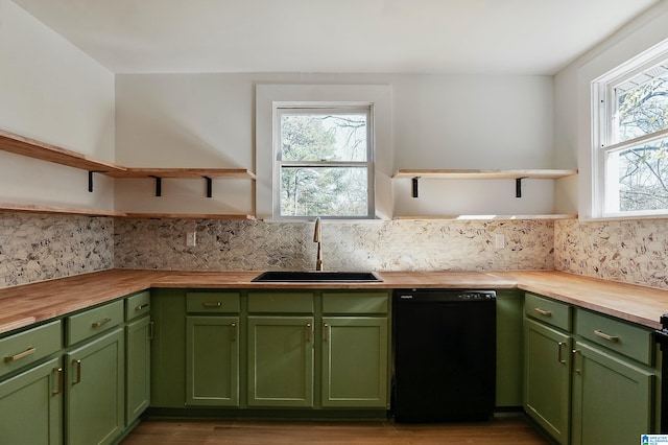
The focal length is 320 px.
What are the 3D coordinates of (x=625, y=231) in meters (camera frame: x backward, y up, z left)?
(-2.04, -0.06, -1.87)

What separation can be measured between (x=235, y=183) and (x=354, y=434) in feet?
6.57

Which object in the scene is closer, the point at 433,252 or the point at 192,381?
the point at 192,381

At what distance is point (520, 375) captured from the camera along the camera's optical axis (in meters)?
2.10

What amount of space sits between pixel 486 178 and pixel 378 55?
1.30 m

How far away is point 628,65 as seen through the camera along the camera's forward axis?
2045 millimetres

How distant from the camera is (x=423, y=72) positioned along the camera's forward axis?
2.64 meters

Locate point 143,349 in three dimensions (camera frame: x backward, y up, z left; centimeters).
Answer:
(-201, -80, 120)

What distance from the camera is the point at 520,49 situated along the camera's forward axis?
2.28 m

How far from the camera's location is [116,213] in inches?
89.5

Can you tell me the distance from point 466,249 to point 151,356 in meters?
2.44

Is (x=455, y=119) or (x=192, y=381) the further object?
(x=455, y=119)

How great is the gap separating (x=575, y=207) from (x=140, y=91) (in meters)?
3.59

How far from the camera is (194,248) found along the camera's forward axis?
262 centimetres

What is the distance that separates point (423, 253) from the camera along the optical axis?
2.63 meters

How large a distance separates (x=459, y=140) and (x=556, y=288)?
1.36 meters

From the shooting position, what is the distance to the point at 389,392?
2.08 m

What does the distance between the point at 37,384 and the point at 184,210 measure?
1523mm

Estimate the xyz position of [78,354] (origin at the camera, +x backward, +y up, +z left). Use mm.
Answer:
(-1523, -630, 1218)

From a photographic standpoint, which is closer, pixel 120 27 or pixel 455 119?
pixel 120 27

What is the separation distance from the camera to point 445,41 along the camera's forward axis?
7.13 feet
